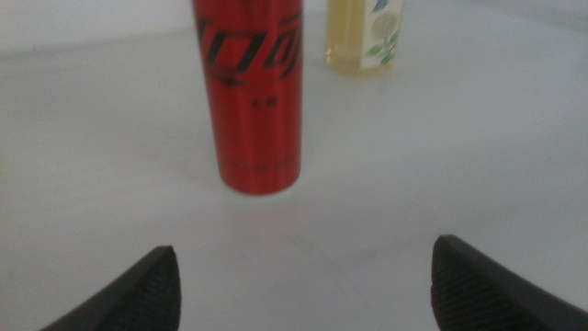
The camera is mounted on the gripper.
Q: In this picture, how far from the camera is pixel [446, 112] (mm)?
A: It's roughly 361 mm from the lens.
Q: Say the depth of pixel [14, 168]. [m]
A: Maybe 0.298 m.
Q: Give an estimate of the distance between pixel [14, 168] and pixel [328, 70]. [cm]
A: Close to 28.7 cm.
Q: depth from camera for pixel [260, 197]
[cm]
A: Close to 27.5 cm.
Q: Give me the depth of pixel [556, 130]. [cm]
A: Estimated at 33.8 cm.
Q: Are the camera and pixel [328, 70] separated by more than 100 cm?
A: No
